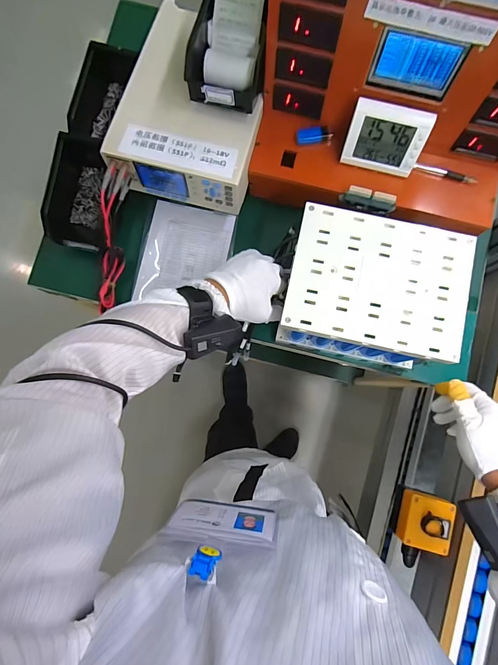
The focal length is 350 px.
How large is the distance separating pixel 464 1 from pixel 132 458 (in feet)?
4.254

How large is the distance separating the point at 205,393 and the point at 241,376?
190 millimetres

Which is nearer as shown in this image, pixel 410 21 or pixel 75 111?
pixel 410 21

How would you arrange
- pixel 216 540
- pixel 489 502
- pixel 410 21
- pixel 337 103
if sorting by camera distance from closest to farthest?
pixel 216 540
pixel 489 502
pixel 410 21
pixel 337 103

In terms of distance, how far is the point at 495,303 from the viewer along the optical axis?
2.080 feet

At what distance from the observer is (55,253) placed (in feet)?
2.099

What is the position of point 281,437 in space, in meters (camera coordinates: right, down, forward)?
(0.126, 0.400, 1.304)

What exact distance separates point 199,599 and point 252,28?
701 mm

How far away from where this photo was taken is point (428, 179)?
1.862 ft

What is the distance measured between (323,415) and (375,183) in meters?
0.966

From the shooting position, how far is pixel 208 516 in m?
0.315

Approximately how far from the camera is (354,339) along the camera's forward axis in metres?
0.449

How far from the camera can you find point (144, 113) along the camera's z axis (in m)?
0.570

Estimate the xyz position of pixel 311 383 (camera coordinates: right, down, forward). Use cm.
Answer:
(24.9, 20.5, 136.7)

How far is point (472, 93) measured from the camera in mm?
468

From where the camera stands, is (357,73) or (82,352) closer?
(82,352)

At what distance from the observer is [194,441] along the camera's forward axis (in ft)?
4.479

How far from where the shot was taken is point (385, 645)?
0.213 metres

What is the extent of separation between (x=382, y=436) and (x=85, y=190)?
36.35 inches

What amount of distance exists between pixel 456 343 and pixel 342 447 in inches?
43.00

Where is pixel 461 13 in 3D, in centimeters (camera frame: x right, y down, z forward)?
(24.1, -36.1, 39.7)

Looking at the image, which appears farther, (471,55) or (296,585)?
(471,55)

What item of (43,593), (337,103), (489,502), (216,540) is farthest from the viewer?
(337,103)
